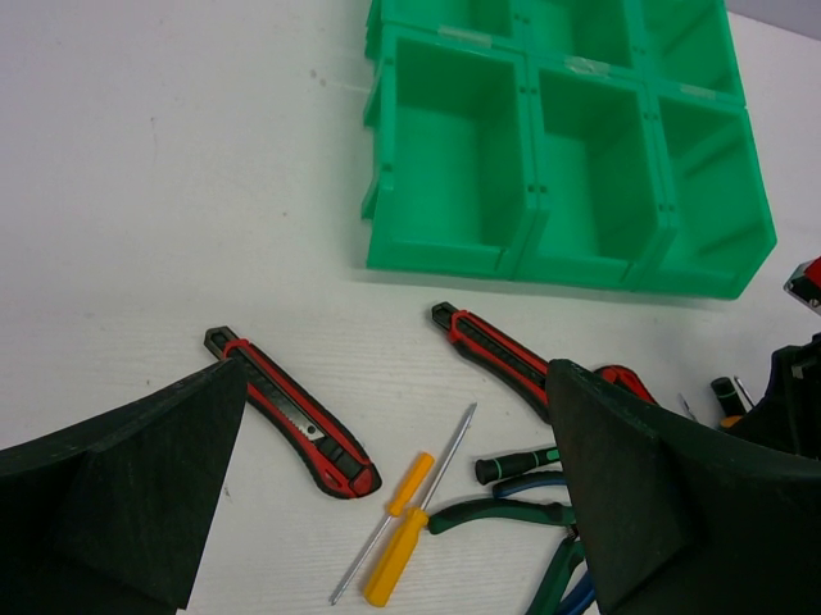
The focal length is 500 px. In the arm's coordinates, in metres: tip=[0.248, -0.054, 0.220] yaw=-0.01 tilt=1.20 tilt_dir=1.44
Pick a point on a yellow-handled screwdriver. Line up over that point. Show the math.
Yellow-handled screwdriver: at (400, 540)
Going straight down, the gripper lands at: (315, 425)
Gap right in the picture ≈ 0.063 m
Gap up in the picture ≈ -0.076 m
Picture right, in the arm's axes = (cos(yaw), sin(yaw)) = (cos(-0.01), sin(-0.01)) = (1.000, -0.010)
Picture up, in the arm's axes = (-sin(yaw), cos(yaw)) = (0.010, 1.000)
Move = gap right × picture right + gap up × picture up = 0.063 × (1.000, -0.010) + (-0.076) × (0.010, 1.000) = (0.062, -0.077) m
Goal = tip + move = (0.248, -0.054) + (0.062, -0.077) = (0.310, -0.131) m
Length of the move = √(0.062² + (-0.077)²) = 0.099 m
Already lined up (within 0.02 m)? 0.099 ≥ 0.02, so no
